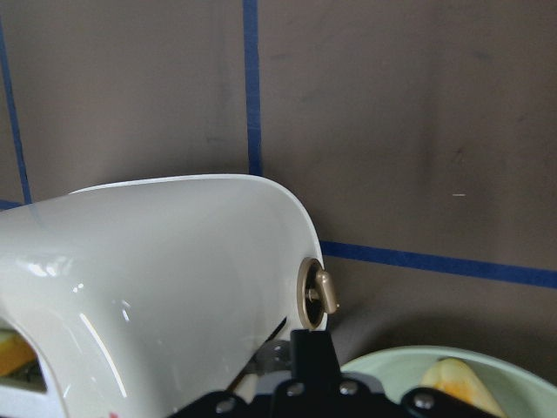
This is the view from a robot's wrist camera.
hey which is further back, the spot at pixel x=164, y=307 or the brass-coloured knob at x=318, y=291 The brass-coloured knob at x=318, y=291 is the more distant one.
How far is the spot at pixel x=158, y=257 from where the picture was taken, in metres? Its depth is about 0.150 meters.
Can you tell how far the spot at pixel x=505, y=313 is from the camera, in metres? Depth: 0.227 meters.
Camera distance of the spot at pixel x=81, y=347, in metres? 0.130 meters or so.
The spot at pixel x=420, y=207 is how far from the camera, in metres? Estimated at 0.232 meters.
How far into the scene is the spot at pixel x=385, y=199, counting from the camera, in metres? It's about 0.240 meters away.
